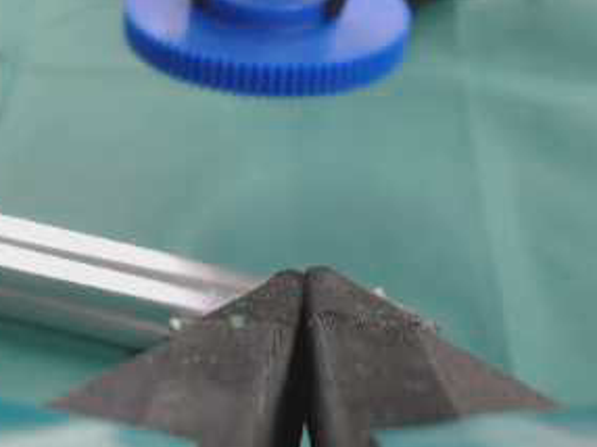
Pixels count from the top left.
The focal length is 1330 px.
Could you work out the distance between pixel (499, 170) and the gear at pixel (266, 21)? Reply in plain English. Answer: 6 in or so.
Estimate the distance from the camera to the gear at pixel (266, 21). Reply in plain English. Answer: Approximately 18 in.
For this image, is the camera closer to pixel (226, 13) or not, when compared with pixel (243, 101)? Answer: Yes
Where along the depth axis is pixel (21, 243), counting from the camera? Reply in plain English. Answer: Estimated at 19 in.
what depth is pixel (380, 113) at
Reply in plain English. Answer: Somewhere near 23 in.
